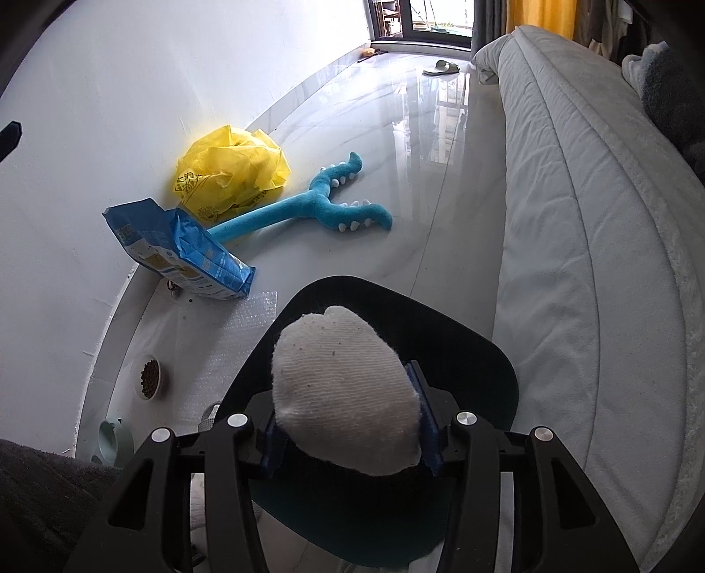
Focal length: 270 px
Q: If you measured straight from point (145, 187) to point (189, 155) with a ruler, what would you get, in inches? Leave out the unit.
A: 6.3
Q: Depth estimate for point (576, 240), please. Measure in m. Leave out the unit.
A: 0.138
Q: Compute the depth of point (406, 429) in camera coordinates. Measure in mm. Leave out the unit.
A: 80
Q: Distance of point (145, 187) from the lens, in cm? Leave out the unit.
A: 54.0
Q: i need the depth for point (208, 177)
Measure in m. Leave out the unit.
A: 0.589
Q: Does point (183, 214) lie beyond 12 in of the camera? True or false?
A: True
